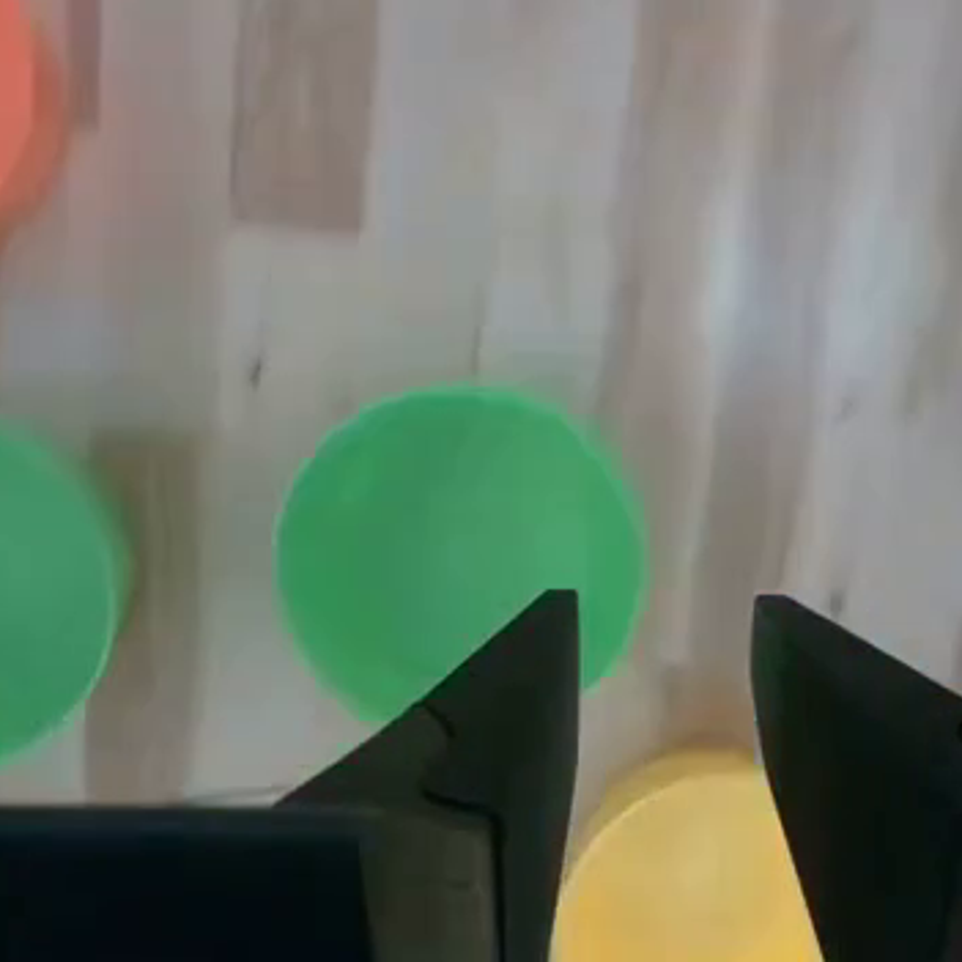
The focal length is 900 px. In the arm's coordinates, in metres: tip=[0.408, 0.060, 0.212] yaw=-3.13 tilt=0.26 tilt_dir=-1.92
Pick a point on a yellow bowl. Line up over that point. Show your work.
Yellow bowl: pixel (678, 894)
Where the gripper would land: (562, 458)
Gap right in the picture ~ 0.046 m
Gap up in the picture ~ -0.175 m
Picture right, in the arm's axes = (cos(yaw), sin(yaw)) = (cos(-3.13), sin(-3.13)) = (-1.000, -0.012)
Picture up, in the arm's axes = (-sin(yaw), cos(yaw)) = (0.012, -1.000)
Move = gap right * picture right + gap up * picture up = 0.046 * (-1.000, -0.012) + (-0.175) * (0.012, -1.000) = (-0.048, 0.174) m
Goal = tip + move = (0.408, 0.060) + (-0.048, 0.174) = (0.360, 0.234) m
Distance to move = sqrt((-0.048)**2 + 0.174**2) = 0.180 m
Already lined up (within 0.02 m)? 0.180 >= 0.02, so no
